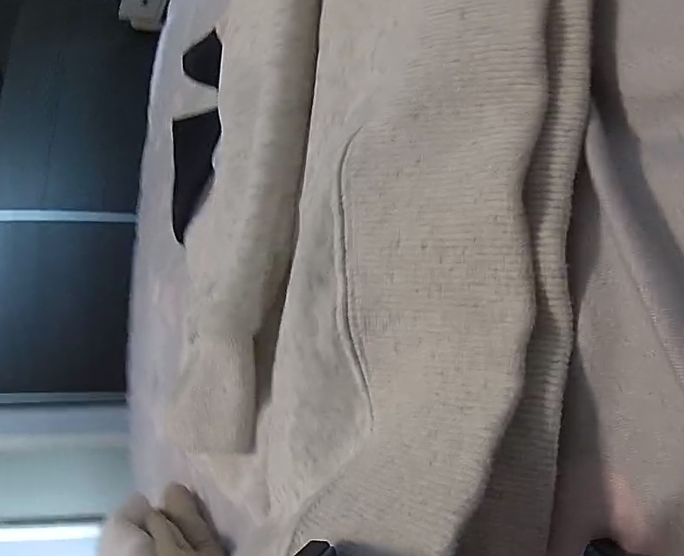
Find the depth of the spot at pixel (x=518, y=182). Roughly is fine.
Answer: Around 15 centimetres.
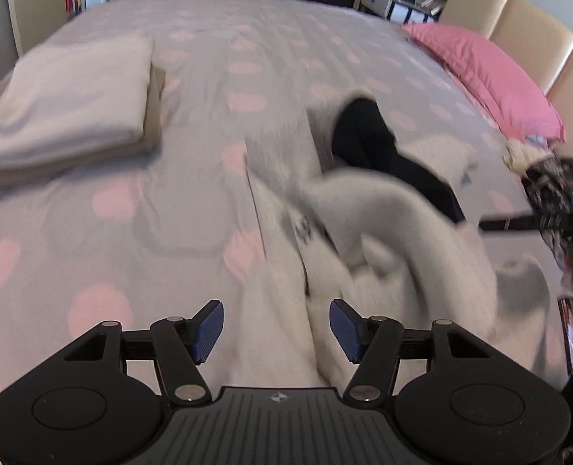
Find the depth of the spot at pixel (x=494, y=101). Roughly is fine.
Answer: Around 76 centimetres.
